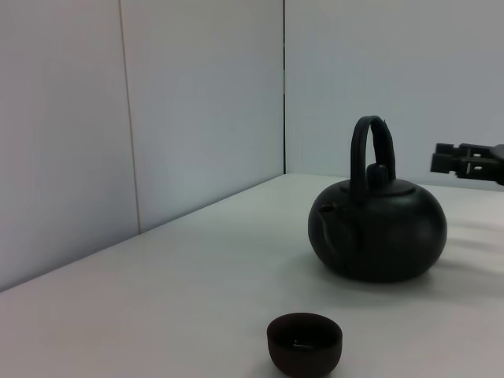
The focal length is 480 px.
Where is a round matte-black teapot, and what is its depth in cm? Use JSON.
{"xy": [376, 226], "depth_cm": 43.6}
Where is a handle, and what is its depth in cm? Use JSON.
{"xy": [382, 138], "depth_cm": 49.8}
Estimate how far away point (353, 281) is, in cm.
47.5
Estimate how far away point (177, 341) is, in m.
0.380
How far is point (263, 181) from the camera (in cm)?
91.5
